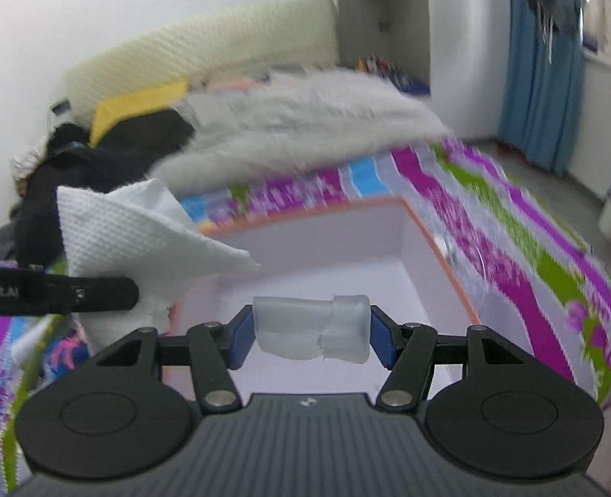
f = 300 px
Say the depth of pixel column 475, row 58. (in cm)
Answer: 141.9 cm
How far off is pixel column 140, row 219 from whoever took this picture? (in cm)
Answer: 14.5 cm
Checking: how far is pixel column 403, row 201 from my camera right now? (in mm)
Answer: 407 mm
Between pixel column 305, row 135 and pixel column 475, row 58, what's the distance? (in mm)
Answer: 1586 mm
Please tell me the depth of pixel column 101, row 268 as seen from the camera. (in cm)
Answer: 13.8 cm
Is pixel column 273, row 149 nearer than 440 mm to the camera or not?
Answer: no
